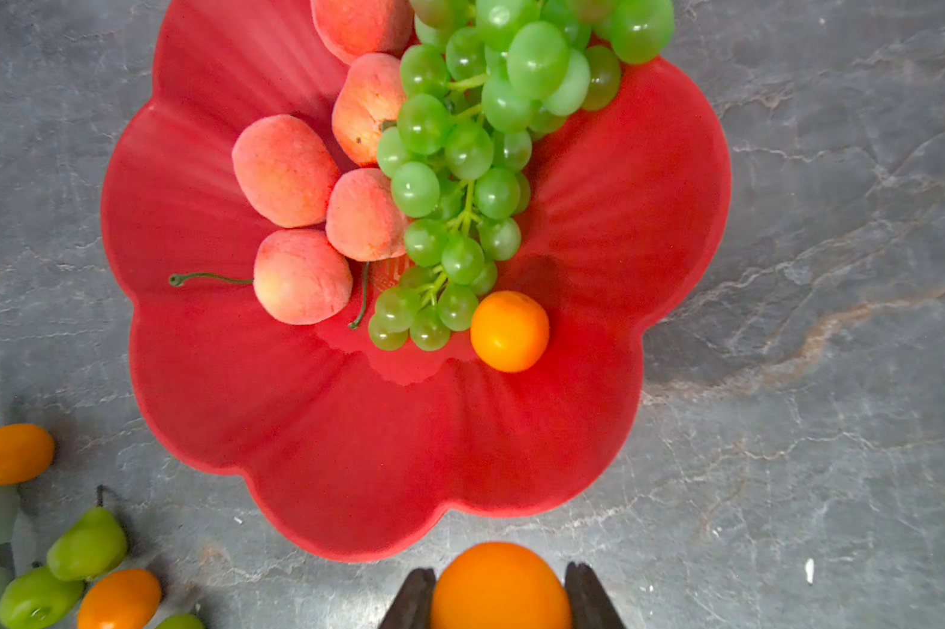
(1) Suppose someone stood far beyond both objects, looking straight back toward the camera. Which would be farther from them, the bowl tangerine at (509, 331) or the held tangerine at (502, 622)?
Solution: The held tangerine
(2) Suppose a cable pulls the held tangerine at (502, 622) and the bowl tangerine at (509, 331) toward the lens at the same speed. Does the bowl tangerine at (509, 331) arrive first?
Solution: No
